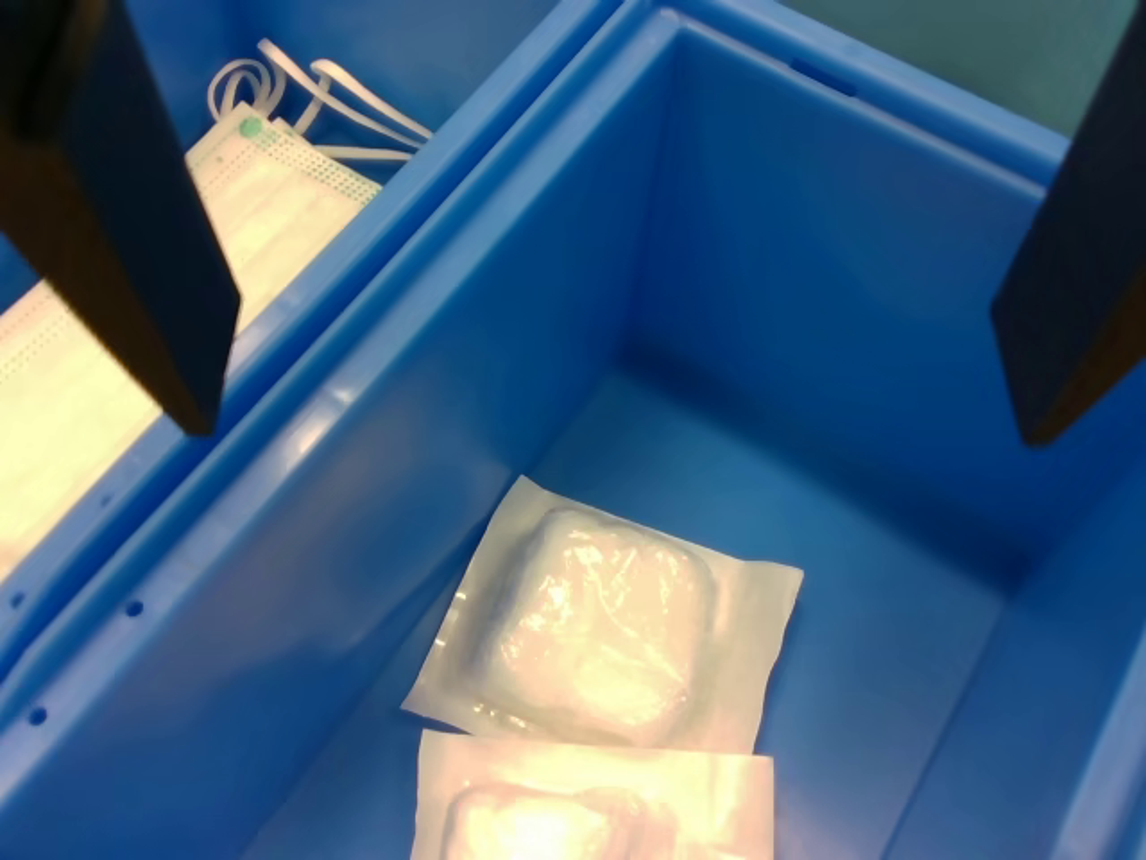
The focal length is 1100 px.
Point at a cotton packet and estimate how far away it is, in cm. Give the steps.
Location: (595, 627)
Opposite edges: (456, 591), (764, 695)
Span in the image = √((764 - 456)² + (695 - 591)²) = 325 px
True span ≈ 8.0 cm
Depth = focal length × true span / span in the image = 1100 × 8.0 / 325 = 27.1 cm
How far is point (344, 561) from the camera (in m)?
0.217
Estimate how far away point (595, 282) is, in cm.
26.5
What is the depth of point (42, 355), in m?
0.306
